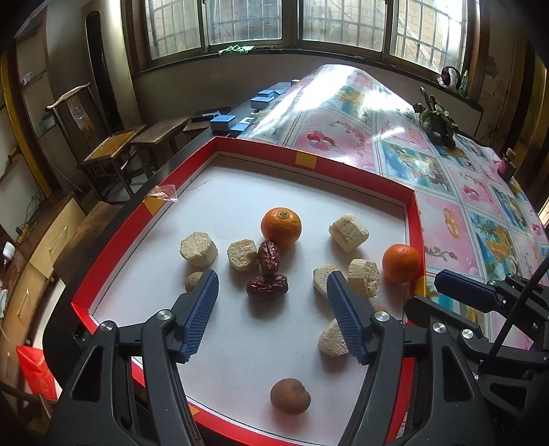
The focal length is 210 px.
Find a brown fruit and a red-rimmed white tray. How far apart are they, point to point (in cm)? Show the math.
Brown fruit: at (267, 253), depth ≈ 15.3 cm
Red-rimmed white tray: at (254, 344), depth ≈ 13.0 cm
Offset in the image plane ≈ 6.3 cm
Depth offset = 15.3 - 13.0 = 2.3 cm
Distance = √(offset in the image plane² + depth offset²) = √(6.3² + 2.3²) = 6.7 cm
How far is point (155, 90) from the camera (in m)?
1.29
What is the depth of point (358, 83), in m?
0.41
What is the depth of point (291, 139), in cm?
29.8
